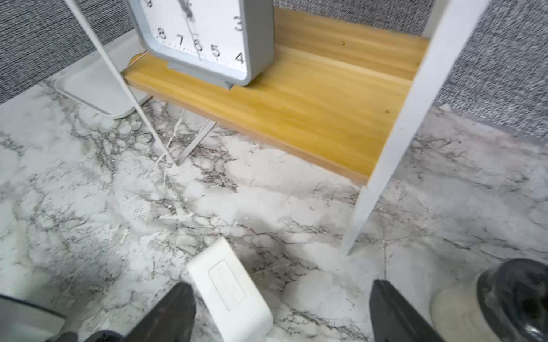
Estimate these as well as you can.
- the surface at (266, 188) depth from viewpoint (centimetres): 37
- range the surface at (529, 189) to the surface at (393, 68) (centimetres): 28
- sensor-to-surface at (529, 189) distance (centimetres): 33
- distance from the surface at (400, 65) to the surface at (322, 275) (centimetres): 24
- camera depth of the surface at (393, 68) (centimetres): 24
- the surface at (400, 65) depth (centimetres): 24
